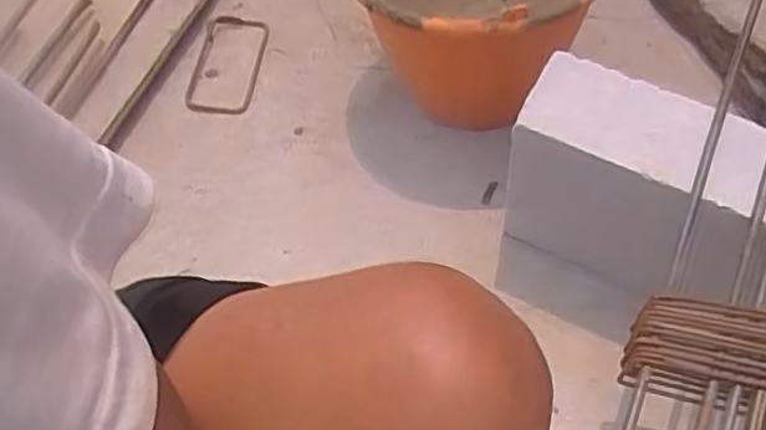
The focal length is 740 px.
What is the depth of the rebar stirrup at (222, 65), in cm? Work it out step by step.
Endpoints: (240, 16), (213, 115)
Real span ≈ 14.2 cm
Span in the image = √((240 − 213)² + (115 − 16)²) = 103 px
Distance = focal length × real span / span in the image = 740 × 14.2 / 103 = 102.0 cm
